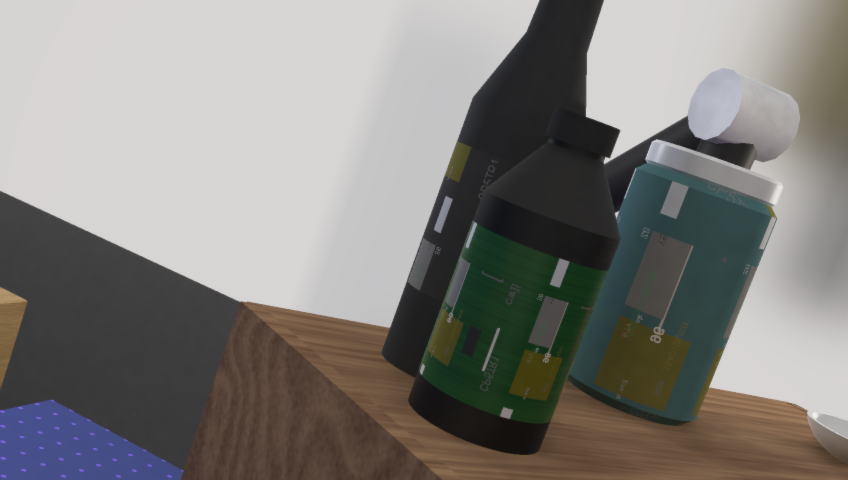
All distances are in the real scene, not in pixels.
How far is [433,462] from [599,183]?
137mm

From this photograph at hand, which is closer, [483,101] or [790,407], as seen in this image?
[483,101]

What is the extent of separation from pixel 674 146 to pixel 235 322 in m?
0.26

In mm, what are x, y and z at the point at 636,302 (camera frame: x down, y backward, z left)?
(35, -586, -120)

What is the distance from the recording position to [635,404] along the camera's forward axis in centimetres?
58.7

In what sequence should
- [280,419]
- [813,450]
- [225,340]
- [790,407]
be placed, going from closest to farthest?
[280,419]
[813,450]
[790,407]
[225,340]

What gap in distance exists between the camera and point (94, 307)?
15.551ft

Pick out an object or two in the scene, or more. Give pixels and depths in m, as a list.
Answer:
- bottle (523, 292): 0.430 m

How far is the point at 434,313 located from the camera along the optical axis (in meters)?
0.51

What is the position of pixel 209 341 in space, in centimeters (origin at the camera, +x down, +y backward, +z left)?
(47.5, -484.9, 100.3)

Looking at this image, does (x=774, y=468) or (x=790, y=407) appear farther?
(x=790, y=407)

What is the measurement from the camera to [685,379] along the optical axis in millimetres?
588

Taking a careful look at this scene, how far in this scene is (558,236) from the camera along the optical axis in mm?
426

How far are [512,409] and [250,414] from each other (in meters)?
0.14

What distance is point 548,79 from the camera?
494 mm

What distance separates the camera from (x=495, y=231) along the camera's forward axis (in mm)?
436

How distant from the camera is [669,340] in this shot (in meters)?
0.58

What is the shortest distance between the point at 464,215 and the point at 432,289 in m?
0.04
